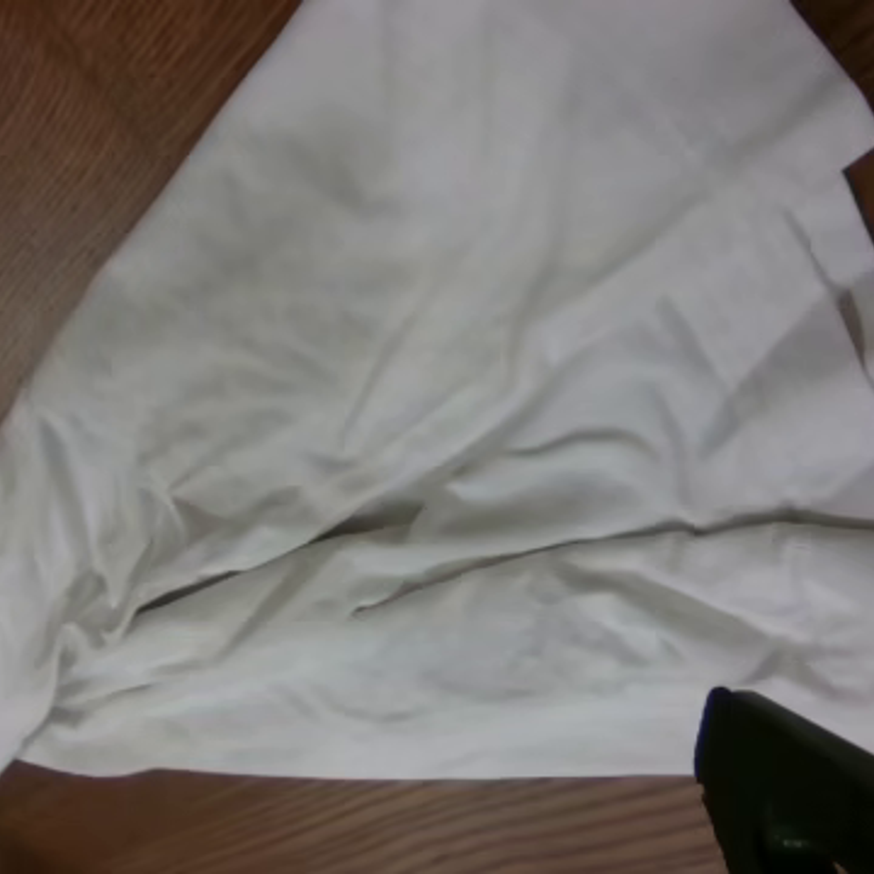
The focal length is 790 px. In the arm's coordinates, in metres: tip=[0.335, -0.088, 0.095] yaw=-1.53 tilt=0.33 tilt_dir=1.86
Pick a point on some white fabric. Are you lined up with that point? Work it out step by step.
White fabric: at (472, 464)
Going straight down, the gripper lands at: (486, 374)
Error right in the image ≈ -0.001 m
Error up in the image ≈ -0.025 m
Image right, in the arm's axes = (cos(yaw), sin(yaw)) = (cos(-1.53), sin(-1.53)) = (0.041, -0.999)
Image up, in the arm's axes = (-sin(yaw), cos(yaw)) = (0.999, 0.041)
Move = error right × image right + error up × image up = -0.001 × (0.041, -0.999) + (-0.025) × (0.999, 0.041) = (-0.025, 0.000) m
New position = tip + move = (0.335, -0.088) + (-0.025, 0.000) = (0.310, -0.088) m
Length of the move = √((-0.025)² + 0.000²) = 0.025 m
Lined up (within 0.02 m)? 0.025 ≥ 0.02, so no
